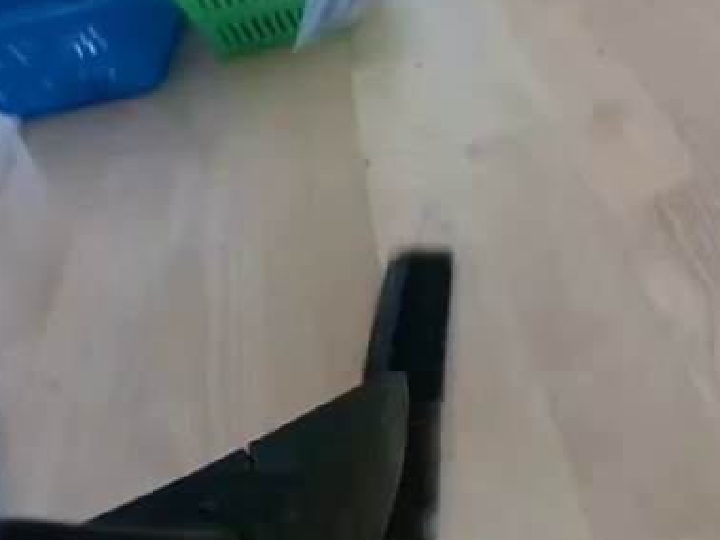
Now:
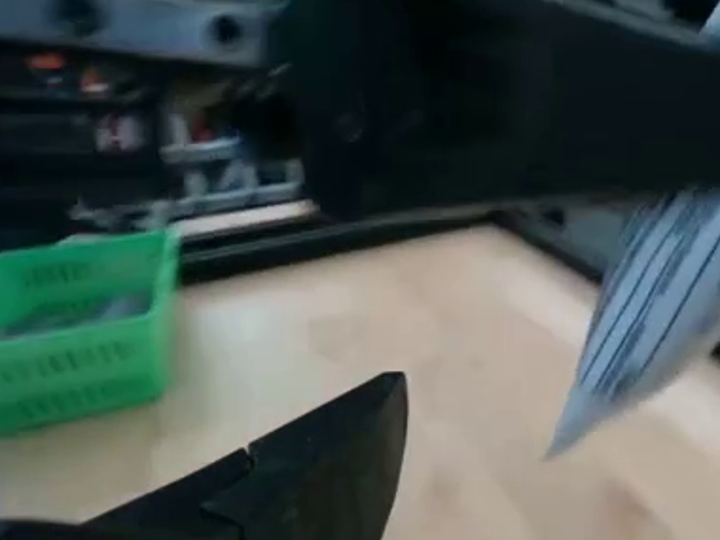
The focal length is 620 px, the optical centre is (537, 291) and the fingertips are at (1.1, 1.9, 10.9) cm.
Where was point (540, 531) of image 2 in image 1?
[701, 160]
